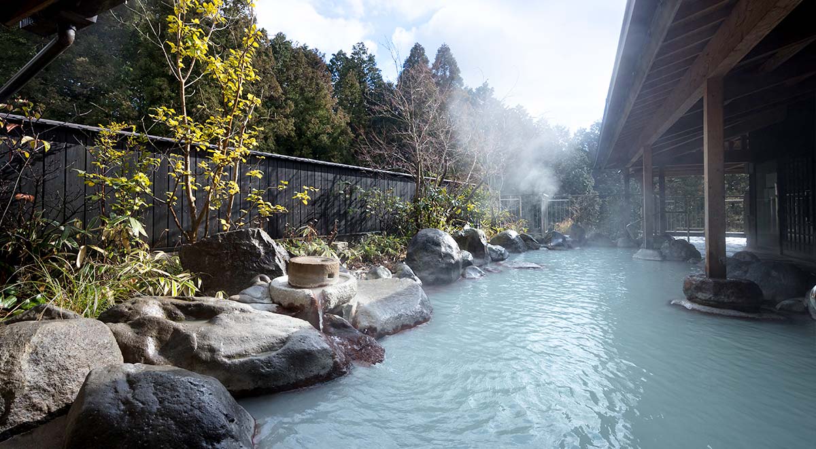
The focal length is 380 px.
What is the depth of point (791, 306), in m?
4.35
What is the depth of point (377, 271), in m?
5.98
